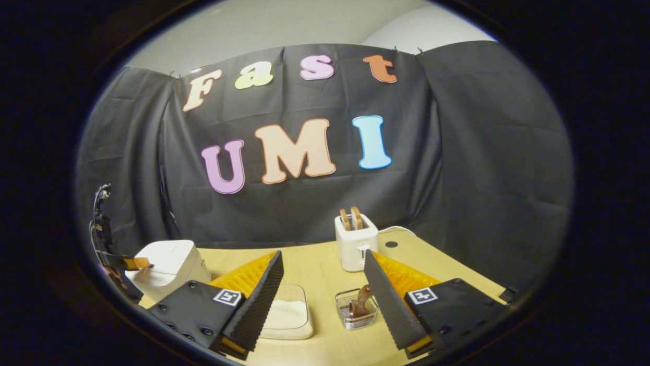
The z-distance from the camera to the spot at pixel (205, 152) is 704 mm.
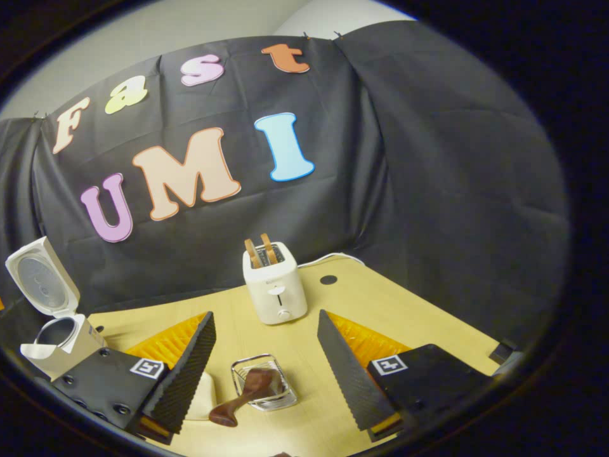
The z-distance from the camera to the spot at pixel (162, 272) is 623 mm.
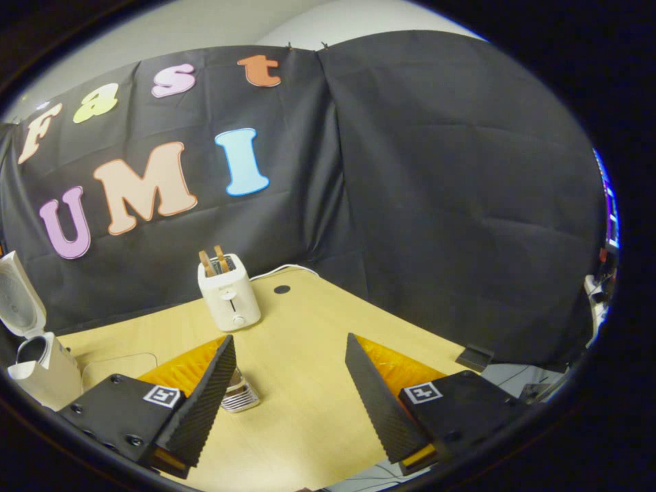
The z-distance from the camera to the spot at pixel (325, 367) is 388 mm.
